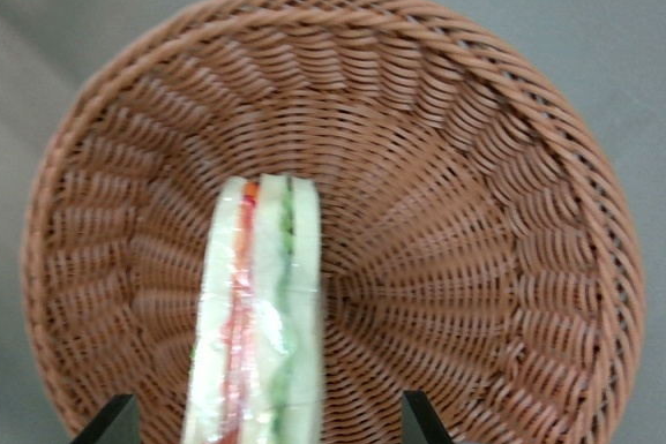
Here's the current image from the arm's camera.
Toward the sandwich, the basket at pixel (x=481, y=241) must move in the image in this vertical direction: down.
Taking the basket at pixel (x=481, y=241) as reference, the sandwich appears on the left side in the photo.
